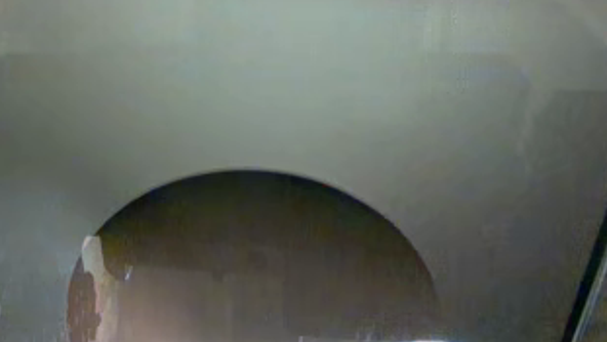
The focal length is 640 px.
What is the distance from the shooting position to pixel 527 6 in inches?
2.54

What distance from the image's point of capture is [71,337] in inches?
3.19

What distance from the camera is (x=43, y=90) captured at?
2.61 inches

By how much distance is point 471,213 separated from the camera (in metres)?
0.075

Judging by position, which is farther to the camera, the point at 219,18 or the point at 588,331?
the point at 588,331

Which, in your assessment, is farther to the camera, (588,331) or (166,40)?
(588,331)

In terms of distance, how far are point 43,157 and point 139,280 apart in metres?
0.019

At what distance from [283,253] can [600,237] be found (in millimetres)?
38

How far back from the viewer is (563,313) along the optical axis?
82 millimetres

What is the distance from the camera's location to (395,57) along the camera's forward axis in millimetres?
66

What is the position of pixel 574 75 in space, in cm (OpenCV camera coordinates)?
(2.8, -1.0, 6.8)

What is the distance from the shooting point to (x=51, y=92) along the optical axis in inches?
2.61

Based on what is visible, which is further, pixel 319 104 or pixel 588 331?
pixel 588 331

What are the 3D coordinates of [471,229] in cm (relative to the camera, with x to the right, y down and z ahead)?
(2.0, 0.7, 7.6)

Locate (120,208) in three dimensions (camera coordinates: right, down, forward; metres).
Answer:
(-0.021, 0.004, 0.073)

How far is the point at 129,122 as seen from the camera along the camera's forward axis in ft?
0.224

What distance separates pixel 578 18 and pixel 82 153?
2.11 inches

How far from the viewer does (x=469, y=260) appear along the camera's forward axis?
0.078 meters

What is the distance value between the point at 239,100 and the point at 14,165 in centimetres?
2.7

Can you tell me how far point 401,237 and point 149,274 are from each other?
31mm

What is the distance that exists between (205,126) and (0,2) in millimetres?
24
